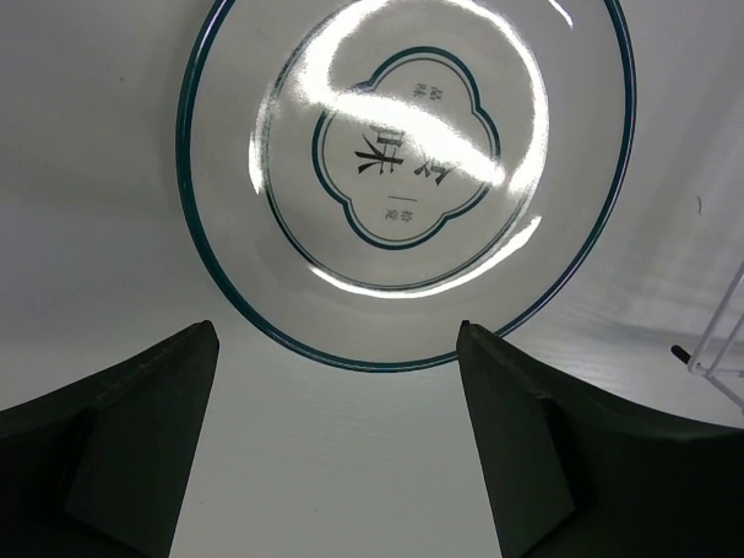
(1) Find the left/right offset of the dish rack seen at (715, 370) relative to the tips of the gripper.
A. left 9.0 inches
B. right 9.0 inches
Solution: B.
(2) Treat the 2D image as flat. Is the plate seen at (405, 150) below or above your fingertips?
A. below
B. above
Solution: B.
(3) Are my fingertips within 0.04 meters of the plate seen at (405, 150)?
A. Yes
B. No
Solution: B.
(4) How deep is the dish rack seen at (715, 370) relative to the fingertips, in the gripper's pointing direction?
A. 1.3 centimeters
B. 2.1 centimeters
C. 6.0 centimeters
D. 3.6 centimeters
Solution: C.
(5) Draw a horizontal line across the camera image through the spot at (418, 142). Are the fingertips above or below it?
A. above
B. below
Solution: B.
